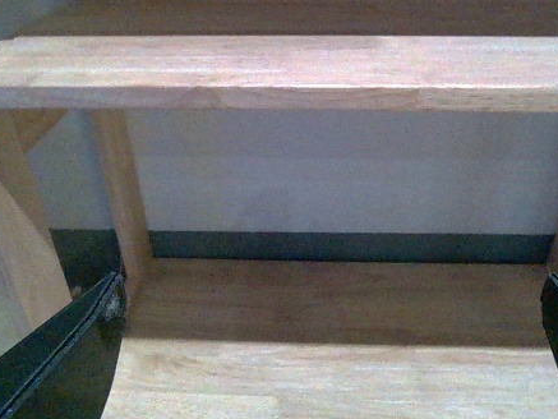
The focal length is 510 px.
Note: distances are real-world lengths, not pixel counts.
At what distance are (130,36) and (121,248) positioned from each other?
384mm

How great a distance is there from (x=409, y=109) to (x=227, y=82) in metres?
0.115

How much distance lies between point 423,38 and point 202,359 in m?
0.467

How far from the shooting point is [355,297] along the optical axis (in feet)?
2.355

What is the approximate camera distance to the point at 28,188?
1.398ft

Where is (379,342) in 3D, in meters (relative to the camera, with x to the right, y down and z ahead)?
(0.129, 0.170, 0.657)

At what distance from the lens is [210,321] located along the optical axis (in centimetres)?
69.9

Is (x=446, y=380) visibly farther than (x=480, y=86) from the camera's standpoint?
Yes

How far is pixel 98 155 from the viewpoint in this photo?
659 millimetres

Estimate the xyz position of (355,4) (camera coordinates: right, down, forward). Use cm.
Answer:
(7.4, -19.8, 47.7)

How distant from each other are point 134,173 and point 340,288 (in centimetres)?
33.4

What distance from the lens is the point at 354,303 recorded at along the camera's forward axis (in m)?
0.710

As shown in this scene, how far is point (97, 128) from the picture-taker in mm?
626

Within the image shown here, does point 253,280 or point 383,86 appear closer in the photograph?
point 383,86

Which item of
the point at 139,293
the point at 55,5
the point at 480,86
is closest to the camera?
the point at 480,86

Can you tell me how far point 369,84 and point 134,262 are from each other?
53.1 centimetres

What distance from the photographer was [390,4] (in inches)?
18.64

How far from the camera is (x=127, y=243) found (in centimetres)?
72.3

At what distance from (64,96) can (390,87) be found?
208 millimetres

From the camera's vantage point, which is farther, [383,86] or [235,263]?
[235,263]

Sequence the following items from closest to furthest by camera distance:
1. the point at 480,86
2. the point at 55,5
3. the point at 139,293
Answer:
the point at 480,86 < the point at 55,5 < the point at 139,293

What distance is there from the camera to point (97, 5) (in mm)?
500

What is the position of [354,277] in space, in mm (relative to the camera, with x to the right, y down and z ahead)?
(110, 99, 749)
